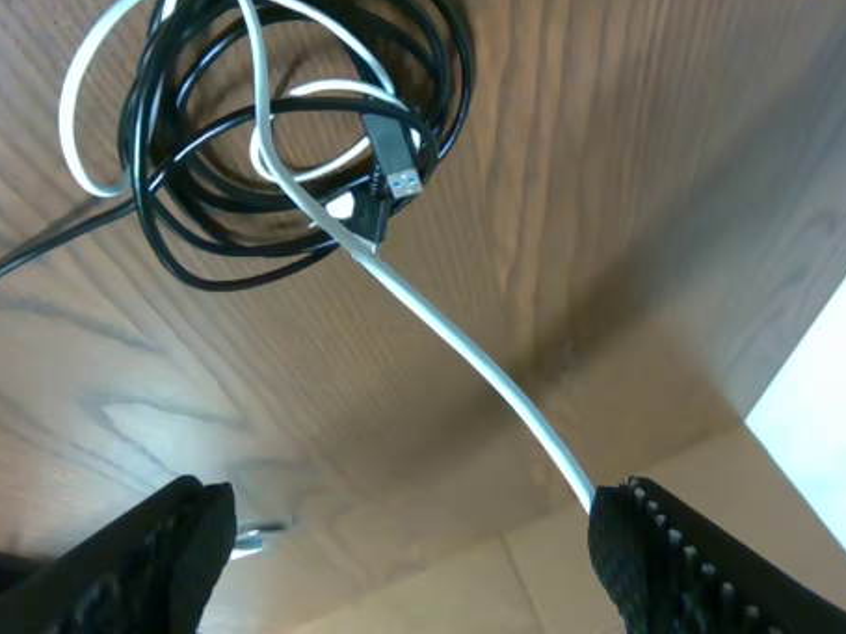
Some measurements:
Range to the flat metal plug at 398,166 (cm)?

about 23.2 centimeters

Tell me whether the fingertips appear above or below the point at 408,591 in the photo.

above

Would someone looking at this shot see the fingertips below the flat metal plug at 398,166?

yes

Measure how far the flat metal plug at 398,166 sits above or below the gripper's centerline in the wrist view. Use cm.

1.6 centimeters up

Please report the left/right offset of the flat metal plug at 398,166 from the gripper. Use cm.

0.6 centimeters to the left

